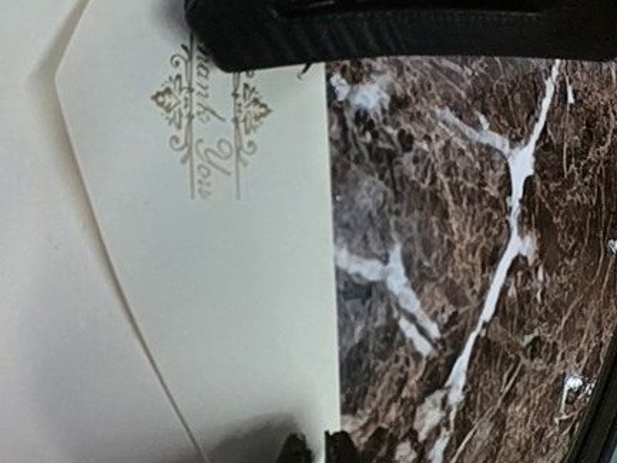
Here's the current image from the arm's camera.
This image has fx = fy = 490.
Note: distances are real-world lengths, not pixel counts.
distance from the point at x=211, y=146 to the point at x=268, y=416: 5.5 cm
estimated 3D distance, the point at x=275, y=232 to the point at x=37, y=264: 4.6 cm
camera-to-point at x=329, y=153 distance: 10.7 cm
